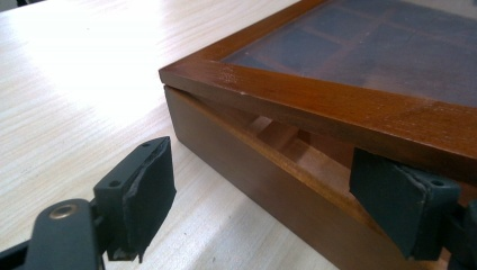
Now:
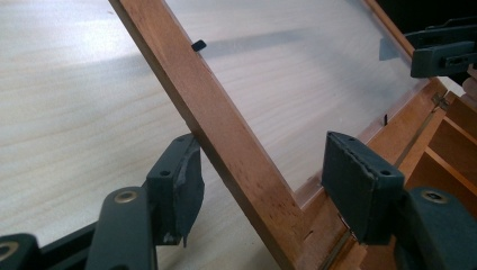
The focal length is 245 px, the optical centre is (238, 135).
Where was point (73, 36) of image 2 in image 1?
[67, 48]
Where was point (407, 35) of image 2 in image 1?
out of view
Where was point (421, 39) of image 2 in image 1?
out of view
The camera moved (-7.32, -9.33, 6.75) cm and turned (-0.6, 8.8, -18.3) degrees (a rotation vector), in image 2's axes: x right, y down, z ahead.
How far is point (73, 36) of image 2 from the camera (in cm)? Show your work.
In image 1: (67, 48)
Lens distortion: small
Without the rotation = (67, 48) rotated by (0.6, -8.8, 18.3) degrees = (47, -28)
Parallax in y = -28 - 36 = -64 px
Pixels from centre = -28 - 135 = -163 px
Depth = (focal length * move down - pixels from centre * move ahead) / parallax = (245 * (-9.33) - (-163) * 6.75) / (-64) = (-2285.85 - (-1100.25)) / (-64) = -1185.6 / (-64) = 18.5 cm
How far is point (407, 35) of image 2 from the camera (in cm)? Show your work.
In image 1: out of view, so can't triangulate
Depth ~ 25.5 cm
